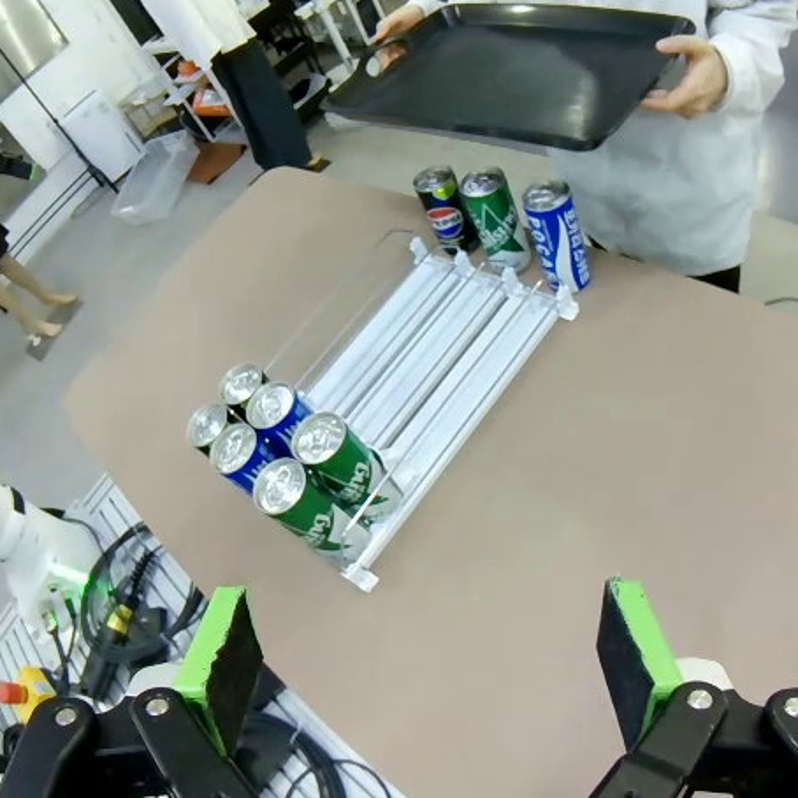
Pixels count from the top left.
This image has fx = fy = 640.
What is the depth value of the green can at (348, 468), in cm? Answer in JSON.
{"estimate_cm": 54.7}

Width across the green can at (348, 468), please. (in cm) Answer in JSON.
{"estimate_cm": 5.1}

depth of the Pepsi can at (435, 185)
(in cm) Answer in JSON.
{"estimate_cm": 72.3}

